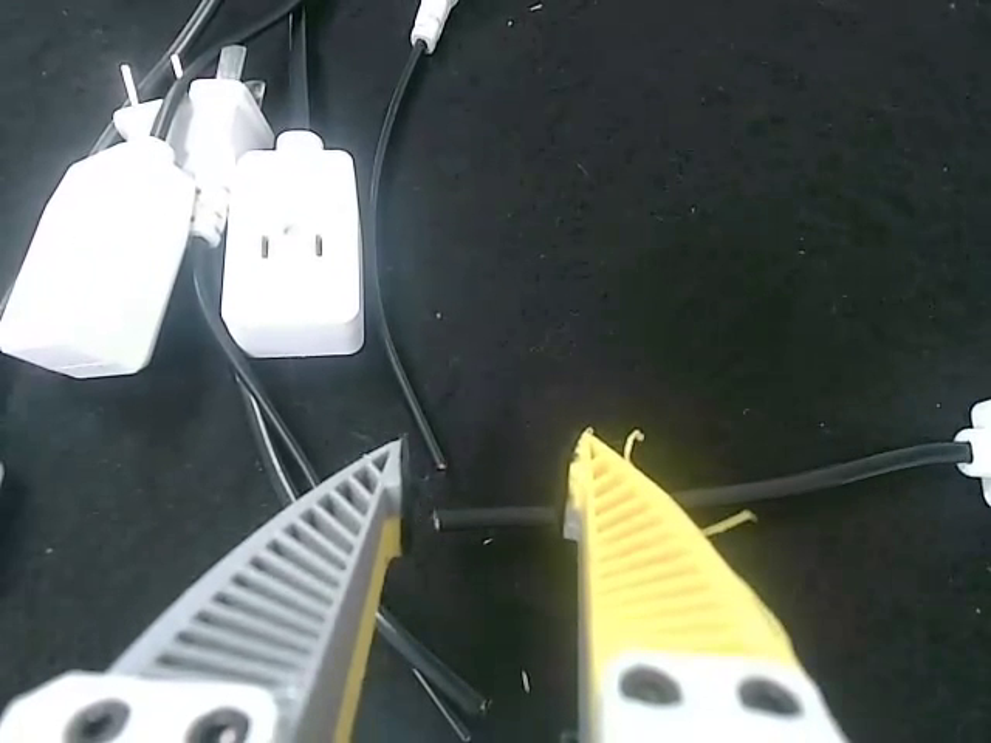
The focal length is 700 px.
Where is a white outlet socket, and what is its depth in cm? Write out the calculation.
Location: (296, 239)
Edge pixels: (292, 130), (292, 356)
Size in the image = 356 - 130 = 226 px
Actual size ≈ 5.8 cm
Distance from the camera = focal length * actual size / size in the image = 700 * 5.8 / 226 = 18.0 cm
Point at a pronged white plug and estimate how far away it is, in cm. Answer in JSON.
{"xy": [98, 263], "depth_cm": 15.3}
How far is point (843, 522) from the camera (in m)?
0.172
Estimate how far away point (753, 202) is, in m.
0.209
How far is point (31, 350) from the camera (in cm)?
15.2
